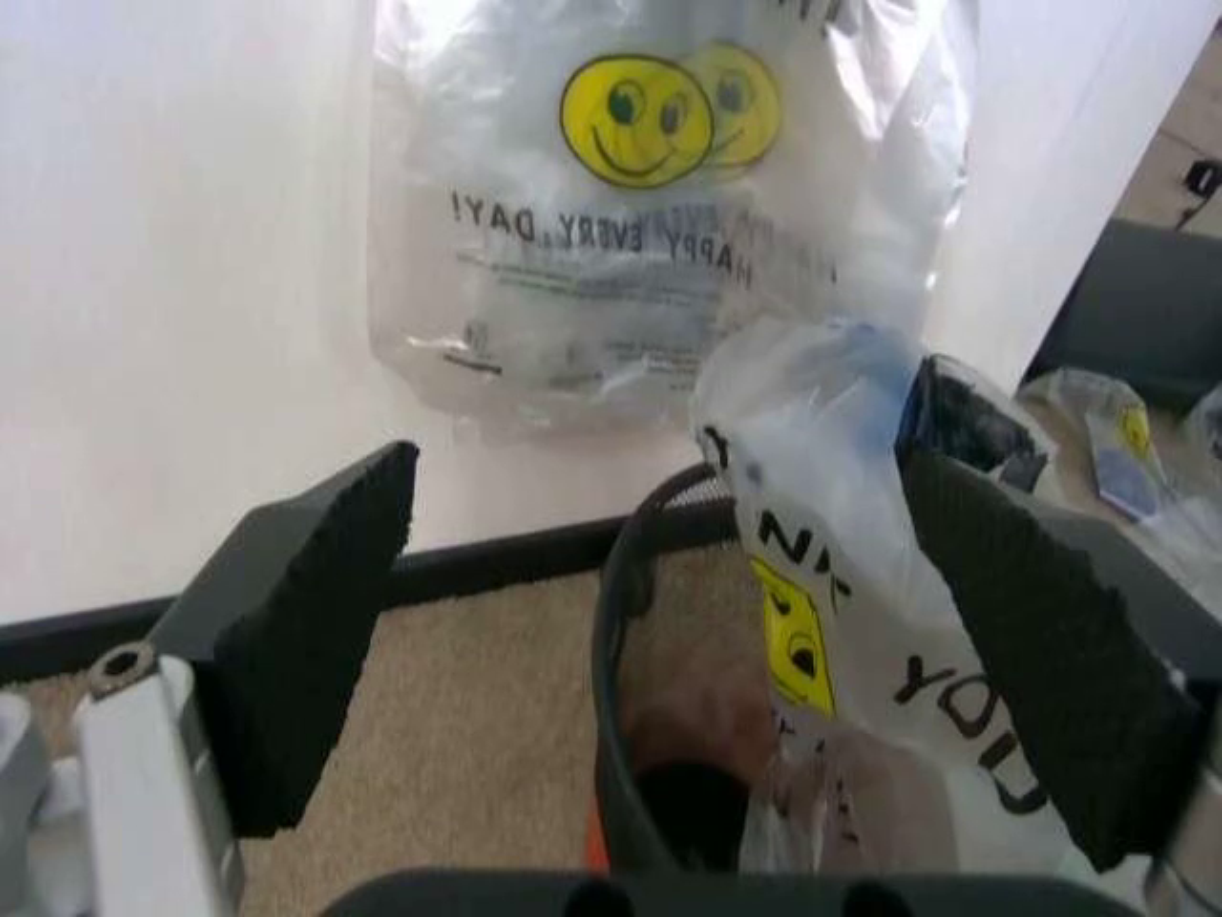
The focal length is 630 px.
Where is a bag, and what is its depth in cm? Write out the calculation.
Location: (608, 182)
Edges: (371, 213), (953, 213)
Span in pixels = 953 − 371 = 582 px
True span ≈ 33.9 cm
Distance from the camera = focal length × true span ÷ span in pixels = 630 × 33.9 ÷ 582 = 36.7 cm
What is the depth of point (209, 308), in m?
0.40
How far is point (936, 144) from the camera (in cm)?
34.7
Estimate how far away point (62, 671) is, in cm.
50.9
